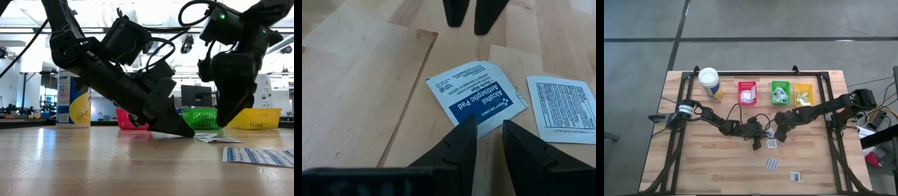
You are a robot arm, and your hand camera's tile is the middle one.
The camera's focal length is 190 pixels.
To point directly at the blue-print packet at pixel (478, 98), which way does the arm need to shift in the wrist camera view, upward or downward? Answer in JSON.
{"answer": "up"}
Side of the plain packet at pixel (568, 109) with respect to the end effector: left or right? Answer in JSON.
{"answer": "right"}
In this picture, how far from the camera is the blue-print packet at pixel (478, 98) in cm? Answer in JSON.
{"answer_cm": 11.6}
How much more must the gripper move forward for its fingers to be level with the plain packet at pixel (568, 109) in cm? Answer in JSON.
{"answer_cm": 1.2}
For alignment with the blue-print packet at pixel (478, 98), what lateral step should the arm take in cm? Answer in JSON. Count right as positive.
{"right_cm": -0.6}
